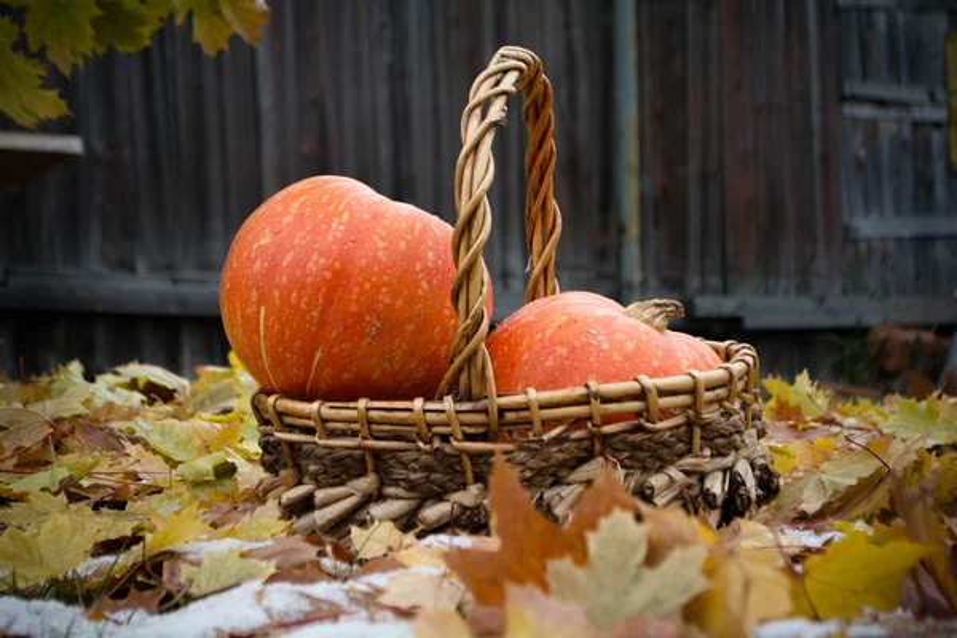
[request] From the camera's point of view, which is nearer: the orange maple leaf located at [531, 535] or the point at [362, 332]?
A. the orange maple leaf located at [531, 535]
B. the point at [362, 332]
[reply] A.
[request] Range to the basket handle located at [477, 209]?
A. 2258 mm
B. 1090 mm
[reply] B.
[request] What depth would a depth sensor at the camera report for the wicker basket?
A. 1972 mm
B. 1067 mm
[reply] B.
[request] how far between the orange maple leaf located at [531, 535] and the point at [362, 332]
A. 358 mm
B. 240 mm
[reply] A.
